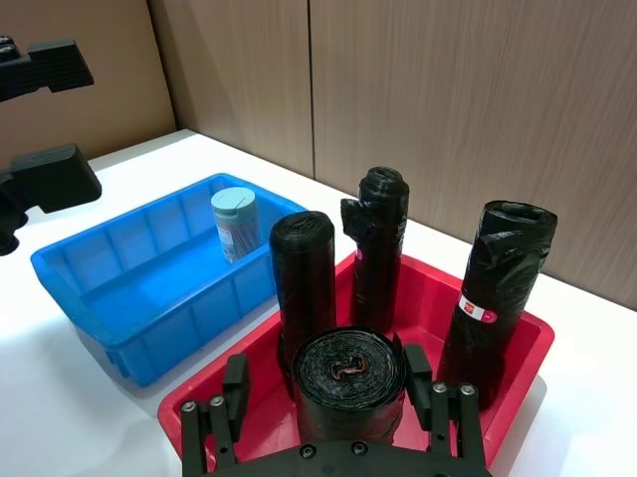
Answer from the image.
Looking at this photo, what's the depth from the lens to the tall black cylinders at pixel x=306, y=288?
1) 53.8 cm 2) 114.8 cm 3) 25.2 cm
3
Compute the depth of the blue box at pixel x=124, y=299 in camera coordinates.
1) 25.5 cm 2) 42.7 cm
2
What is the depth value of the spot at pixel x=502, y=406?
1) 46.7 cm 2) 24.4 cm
2
